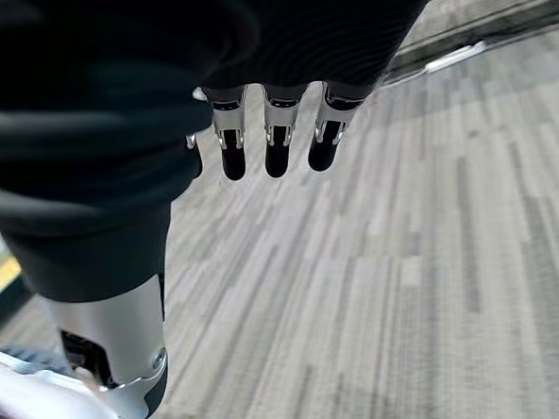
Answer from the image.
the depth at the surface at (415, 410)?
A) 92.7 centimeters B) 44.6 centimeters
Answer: B
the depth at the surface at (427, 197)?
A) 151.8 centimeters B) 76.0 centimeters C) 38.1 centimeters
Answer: B
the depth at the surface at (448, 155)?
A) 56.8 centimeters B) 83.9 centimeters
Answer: B
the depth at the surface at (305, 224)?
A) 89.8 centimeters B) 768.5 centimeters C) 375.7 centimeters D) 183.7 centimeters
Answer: A
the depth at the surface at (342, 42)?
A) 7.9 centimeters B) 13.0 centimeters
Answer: A
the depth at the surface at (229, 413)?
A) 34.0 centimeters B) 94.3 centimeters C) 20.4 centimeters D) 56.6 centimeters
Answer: D
